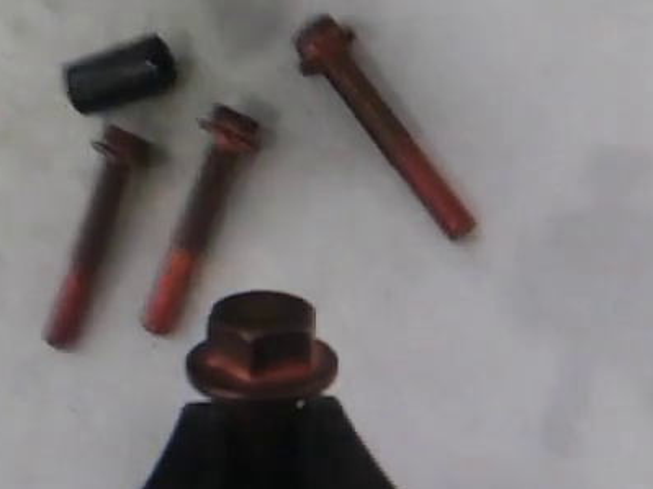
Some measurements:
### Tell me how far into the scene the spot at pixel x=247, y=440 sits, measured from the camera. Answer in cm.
The spot at pixel x=247, y=440 sits about 9.8 centimeters away.

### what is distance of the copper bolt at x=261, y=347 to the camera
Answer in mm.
The depth is 94 millimeters.

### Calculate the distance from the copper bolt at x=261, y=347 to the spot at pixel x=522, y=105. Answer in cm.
approx 15.9 centimeters

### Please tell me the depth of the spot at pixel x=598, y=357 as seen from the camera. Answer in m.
Somewhere near 0.228 meters.

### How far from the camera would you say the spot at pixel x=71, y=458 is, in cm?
Somewhere near 25.2 centimeters.

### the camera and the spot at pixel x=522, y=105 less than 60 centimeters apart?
yep

